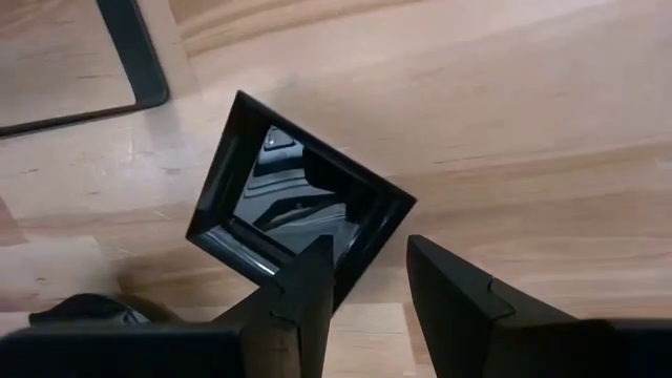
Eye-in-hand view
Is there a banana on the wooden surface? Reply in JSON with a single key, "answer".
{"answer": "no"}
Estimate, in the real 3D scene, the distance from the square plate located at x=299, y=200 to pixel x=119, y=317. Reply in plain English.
Estimated: 10.1 cm.
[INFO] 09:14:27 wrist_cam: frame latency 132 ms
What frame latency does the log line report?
The log line reports a frame latency of 132 ms.
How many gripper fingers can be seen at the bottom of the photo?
There are two gripper fingers in view.
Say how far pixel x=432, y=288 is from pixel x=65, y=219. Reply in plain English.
Looks like 18.2 cm.
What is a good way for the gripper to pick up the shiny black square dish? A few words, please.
Grip it gently by the rim.
